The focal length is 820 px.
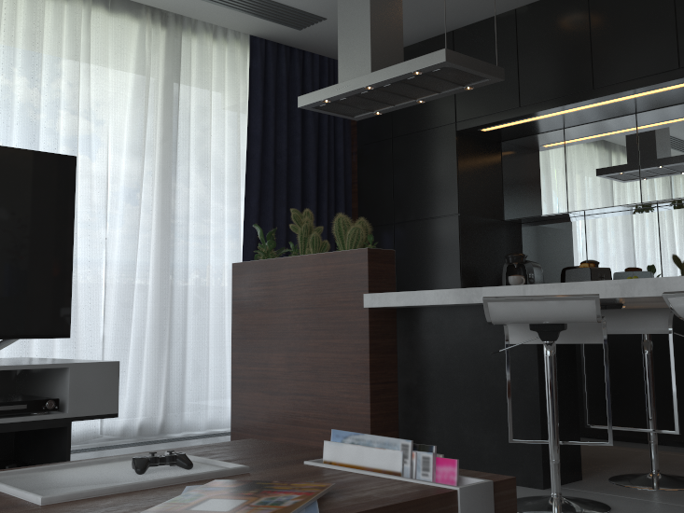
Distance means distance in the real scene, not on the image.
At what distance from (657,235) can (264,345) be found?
8.18 feet

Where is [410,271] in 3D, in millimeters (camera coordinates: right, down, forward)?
(457, 101, 5523)

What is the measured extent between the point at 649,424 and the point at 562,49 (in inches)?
92.9

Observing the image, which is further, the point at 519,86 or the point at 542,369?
the point at 519,86

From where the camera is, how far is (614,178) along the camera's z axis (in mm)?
4964

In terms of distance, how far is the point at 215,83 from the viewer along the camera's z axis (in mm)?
5335

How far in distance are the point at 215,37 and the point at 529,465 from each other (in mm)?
3474

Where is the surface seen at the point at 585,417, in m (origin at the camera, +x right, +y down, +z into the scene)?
(0.96, 0.63, 3.26)

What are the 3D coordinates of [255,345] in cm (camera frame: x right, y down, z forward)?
(-44, 45, 422)

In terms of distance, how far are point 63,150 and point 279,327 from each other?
165cm

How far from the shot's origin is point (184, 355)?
4.99m

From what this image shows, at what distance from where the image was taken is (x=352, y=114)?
459cm

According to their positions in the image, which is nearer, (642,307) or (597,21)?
(642,307)

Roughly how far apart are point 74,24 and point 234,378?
2190 millimetres

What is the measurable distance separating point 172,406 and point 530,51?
3.00 m

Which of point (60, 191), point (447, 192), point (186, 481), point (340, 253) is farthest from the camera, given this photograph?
point (447, 192)

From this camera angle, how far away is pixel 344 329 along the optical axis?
147 inches

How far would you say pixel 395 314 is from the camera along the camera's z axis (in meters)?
3.74

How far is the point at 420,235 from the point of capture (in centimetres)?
547

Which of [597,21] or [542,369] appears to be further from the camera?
[597,21]

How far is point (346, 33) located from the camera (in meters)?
4.32

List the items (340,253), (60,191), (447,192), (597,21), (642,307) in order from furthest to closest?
1. (447,192)
2. (597,21)
3. (340,253)
4. (642,307)
5. (60,191)

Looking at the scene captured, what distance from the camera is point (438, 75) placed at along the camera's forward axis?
389cm
